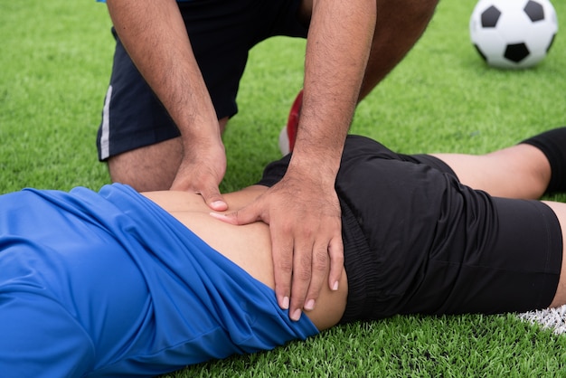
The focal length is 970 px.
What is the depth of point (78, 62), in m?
2.050
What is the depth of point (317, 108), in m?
1.162
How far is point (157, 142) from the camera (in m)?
1.474
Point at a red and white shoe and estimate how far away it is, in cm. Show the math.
Position in the image: (291, 127)
Edge pixels: (283, 154), (301, 89)
Span in pixels = sqrt((301 - 283)**2 + (154 - 89)**2) = 67 px
Real span ~ 11.0 cm
Distance from the camera = focal length * real span / span in pixels = 970 * 11.0 / 67 = 159.3 cm
